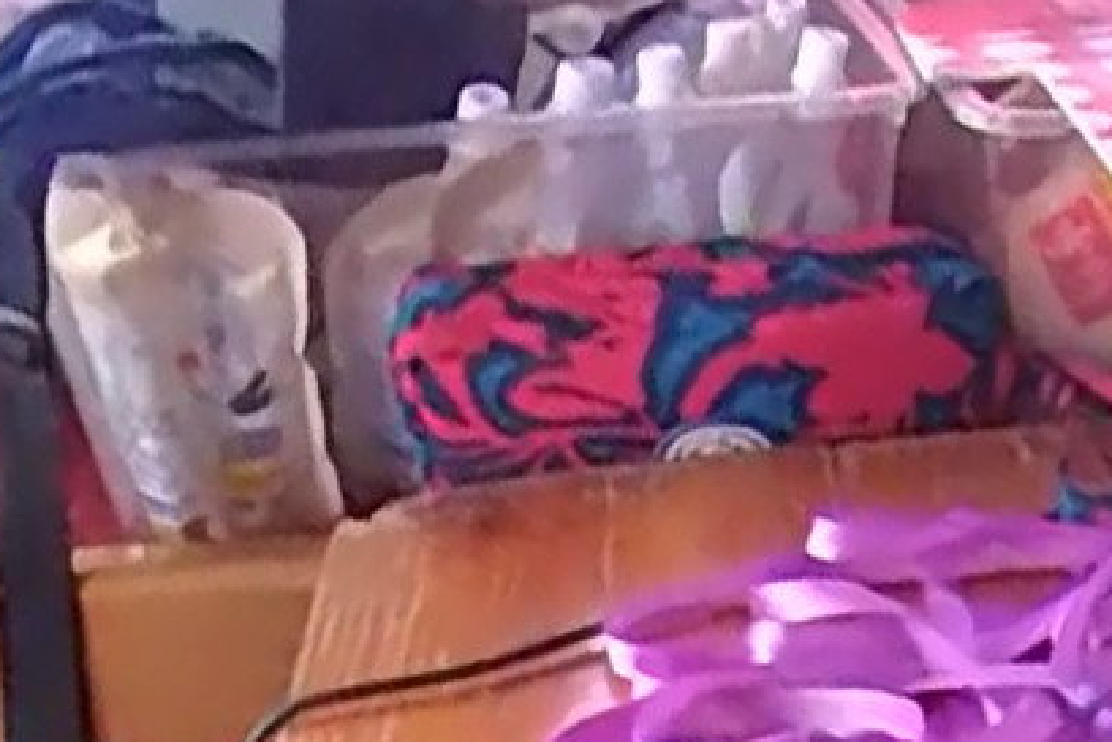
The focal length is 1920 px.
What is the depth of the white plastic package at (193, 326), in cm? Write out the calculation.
Opposite edges: (161, 157), (213, 541)
Real size ≈ 12.4 cm
Size in pixels = sqrt((213 - 161)^2 + (541 - 157)^2) = 388 px
Distance from the camera = focal length * real size / size in pixels = 1920 * 12.4 / 388 = 61.4 cm
